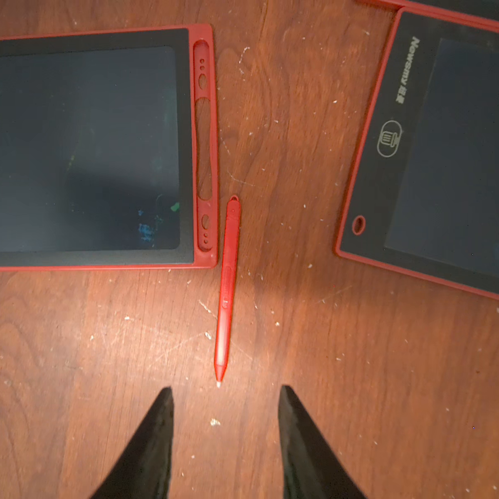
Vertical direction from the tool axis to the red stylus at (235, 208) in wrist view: Up.
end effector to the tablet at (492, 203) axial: 4.2 inches.
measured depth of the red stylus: 7.0 inches.
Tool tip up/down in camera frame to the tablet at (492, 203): Up.
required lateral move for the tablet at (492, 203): Right.
